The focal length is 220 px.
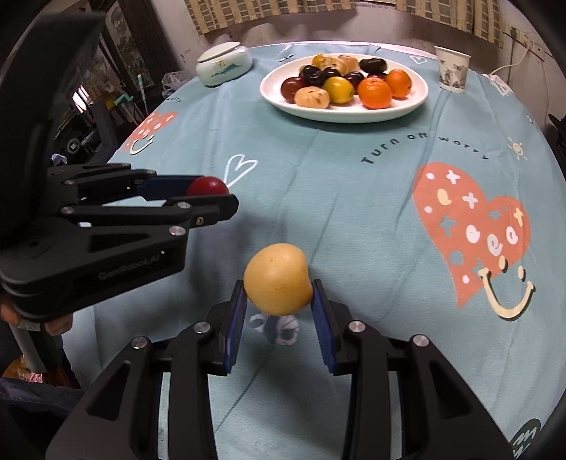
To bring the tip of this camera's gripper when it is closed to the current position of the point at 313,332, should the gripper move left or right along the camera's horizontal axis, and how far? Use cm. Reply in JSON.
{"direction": "right", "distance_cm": 2.2}

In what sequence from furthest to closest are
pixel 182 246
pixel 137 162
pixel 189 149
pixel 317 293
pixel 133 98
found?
pixel 133 98, pixel 137 162, pixel 189 149, pixel 317 293, pixel 182 246

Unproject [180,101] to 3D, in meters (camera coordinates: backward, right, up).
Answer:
(-0.408, -0.235, 0.307)

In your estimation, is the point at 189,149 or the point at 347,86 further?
the point at 189,149

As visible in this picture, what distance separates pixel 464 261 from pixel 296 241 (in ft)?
0.479

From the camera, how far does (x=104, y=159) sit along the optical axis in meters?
1.408

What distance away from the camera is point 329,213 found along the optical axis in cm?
18.1

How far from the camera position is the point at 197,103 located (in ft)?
1.212

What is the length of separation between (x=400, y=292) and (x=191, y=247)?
0.187m

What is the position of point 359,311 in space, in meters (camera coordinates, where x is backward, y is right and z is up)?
(-0.139, 0.056, -0.057)

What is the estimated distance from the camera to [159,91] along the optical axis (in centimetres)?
115.3

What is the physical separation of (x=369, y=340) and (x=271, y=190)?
6.57 inches

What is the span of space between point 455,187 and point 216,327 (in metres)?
0.227

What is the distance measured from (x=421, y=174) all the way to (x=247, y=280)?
0.187m

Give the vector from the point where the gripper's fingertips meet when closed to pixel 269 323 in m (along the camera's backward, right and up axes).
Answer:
(-0.022, -0.010, -0.032)

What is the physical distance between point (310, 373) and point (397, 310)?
0.076 metres

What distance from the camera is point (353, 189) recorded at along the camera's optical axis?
18.7cm

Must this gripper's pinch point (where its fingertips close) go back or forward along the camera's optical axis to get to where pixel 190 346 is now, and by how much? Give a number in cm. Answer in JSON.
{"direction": "back", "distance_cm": 6.8}

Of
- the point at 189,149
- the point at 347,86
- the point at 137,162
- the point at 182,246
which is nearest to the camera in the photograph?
the point at 182,246

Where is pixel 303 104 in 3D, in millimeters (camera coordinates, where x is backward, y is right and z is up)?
(-231, 28, 153)

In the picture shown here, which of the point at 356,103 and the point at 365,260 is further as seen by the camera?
the point at 356,103

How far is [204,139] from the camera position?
11.15 inches

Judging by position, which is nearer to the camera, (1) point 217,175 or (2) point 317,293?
(2) point 317,293

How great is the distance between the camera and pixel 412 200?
166 millimetres

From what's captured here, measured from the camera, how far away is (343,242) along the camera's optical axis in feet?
0.545

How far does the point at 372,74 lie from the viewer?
9.69 inches

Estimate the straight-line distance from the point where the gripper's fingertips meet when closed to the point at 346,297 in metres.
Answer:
0.051
